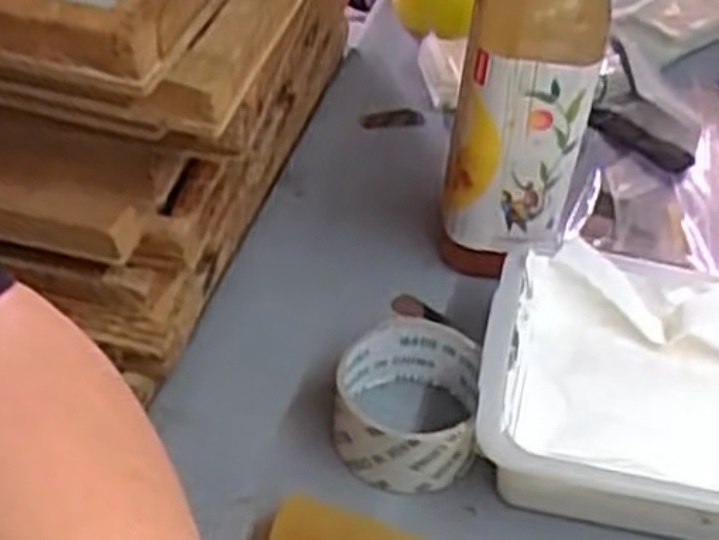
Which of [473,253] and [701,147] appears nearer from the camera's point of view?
[473,253]

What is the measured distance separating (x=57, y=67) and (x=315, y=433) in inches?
9.91

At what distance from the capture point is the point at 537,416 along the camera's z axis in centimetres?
58.8

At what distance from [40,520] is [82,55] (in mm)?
237

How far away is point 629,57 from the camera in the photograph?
0.884 metres

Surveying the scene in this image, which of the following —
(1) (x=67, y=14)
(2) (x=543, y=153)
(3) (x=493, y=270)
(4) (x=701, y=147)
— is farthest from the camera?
(4) (x=701, y=147)

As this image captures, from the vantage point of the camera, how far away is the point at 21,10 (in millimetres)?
441

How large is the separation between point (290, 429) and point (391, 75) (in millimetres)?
365

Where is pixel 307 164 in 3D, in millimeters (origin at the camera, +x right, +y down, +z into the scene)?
(-36, -75, 794)

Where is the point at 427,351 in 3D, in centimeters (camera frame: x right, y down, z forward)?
(3.9, 4.6, 61.7)

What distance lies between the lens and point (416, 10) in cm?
93.2

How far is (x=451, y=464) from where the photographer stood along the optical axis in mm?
574

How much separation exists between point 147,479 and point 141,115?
0.239m

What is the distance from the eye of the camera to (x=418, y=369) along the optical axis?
2.066 feet

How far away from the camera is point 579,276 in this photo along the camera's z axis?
0.638 m

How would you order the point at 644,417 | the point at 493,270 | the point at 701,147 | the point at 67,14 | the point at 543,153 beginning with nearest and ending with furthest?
1. the point at 67,14
2. the point at 644,417
3. the point at 543,153
4. the point at 493,270
5. the point at 701,147

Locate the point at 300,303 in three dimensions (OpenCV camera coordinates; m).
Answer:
(-0.036, 0.021, 0.676)

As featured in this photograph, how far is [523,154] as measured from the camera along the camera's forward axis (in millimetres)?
635

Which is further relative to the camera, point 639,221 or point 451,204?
point 639,221

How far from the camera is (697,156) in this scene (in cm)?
80.1

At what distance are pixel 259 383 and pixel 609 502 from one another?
218 millimetres

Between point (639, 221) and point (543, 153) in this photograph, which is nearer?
point (543, 153)

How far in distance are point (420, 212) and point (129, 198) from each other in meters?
0.252
